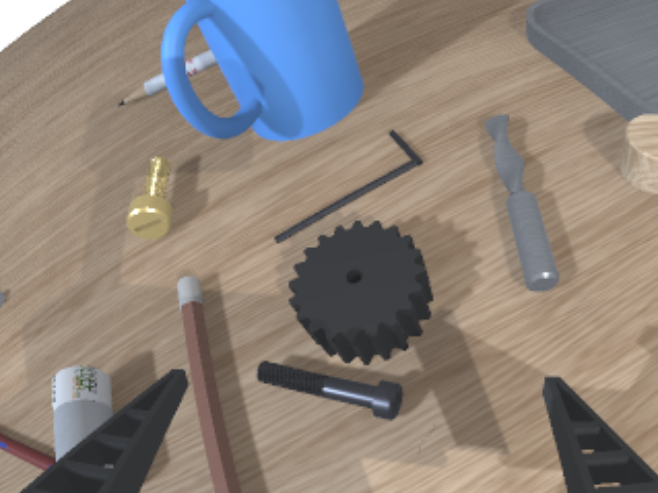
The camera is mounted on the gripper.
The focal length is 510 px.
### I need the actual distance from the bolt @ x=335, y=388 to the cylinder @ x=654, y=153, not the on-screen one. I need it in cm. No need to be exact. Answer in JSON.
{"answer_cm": 15}

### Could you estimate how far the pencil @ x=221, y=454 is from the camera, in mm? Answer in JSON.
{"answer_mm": 160}

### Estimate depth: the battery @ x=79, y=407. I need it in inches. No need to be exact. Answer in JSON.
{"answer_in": 7}

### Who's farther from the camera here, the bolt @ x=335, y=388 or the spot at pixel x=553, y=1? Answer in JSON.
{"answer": "spot at pixel x=553, y=1"}

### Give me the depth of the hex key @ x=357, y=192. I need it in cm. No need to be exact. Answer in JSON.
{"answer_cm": 22}

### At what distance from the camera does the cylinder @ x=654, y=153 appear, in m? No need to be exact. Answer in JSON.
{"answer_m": 0.16}

